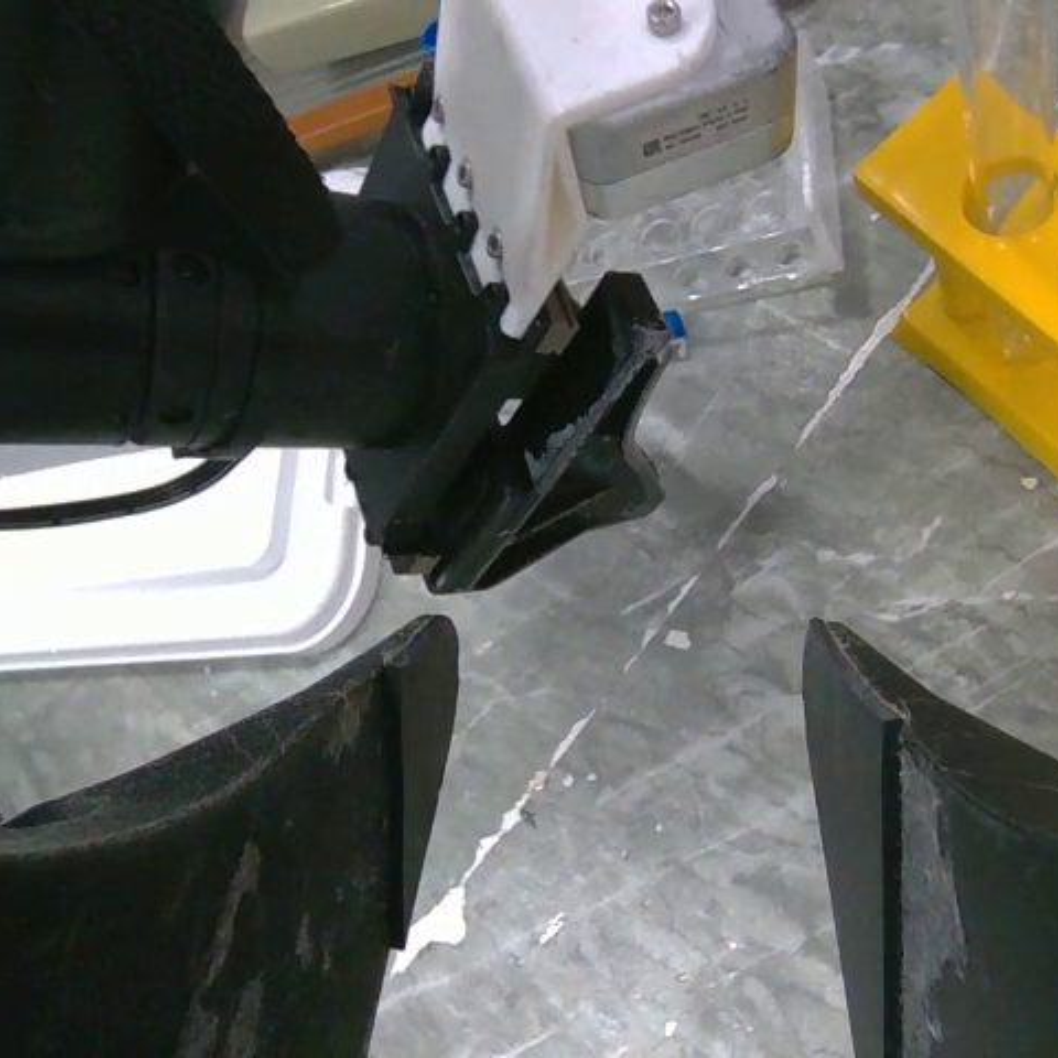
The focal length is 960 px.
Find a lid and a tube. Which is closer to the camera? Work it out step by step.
Lid: at (230, 574), depth ≈ 38.6 cm
Tube: at (1015, 67), depth ≈ 18.6 cm
Depths: 18.6 < 38.6
Closer to the camera: tube
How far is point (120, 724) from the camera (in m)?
0.406
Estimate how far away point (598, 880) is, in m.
0.308
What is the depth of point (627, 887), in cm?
30.4
